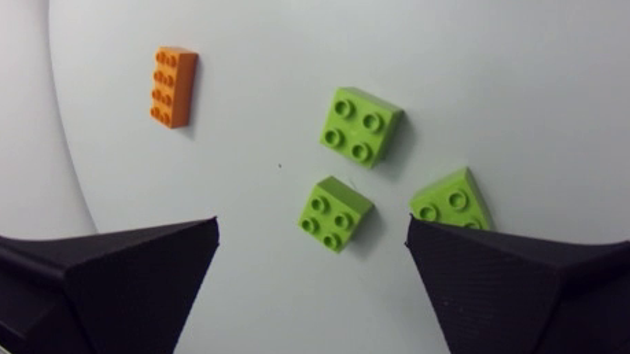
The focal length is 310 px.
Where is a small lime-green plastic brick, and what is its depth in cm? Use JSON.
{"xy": [335, 209], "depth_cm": 16.7}
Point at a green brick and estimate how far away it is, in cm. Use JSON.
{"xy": [449, 202], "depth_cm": 13.1}
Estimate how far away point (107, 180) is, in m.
0.39
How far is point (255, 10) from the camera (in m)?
0.19
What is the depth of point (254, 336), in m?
0.27
